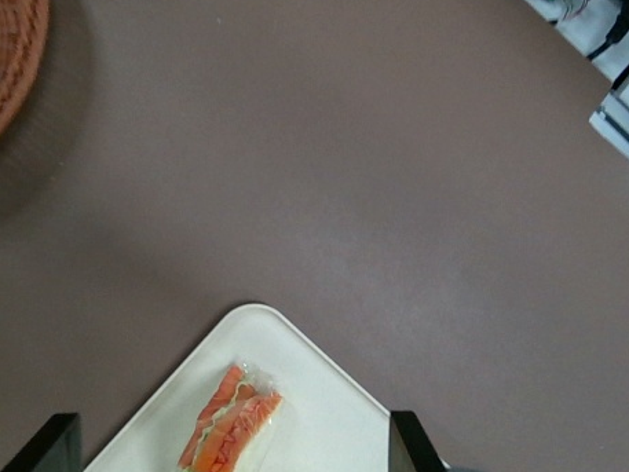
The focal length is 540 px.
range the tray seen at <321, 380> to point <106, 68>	12.6 in
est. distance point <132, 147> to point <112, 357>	6.9 in
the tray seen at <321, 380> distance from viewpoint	18.0 in
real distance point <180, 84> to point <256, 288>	7.3 in
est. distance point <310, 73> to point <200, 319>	9.1 in
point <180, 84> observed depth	17.7 in
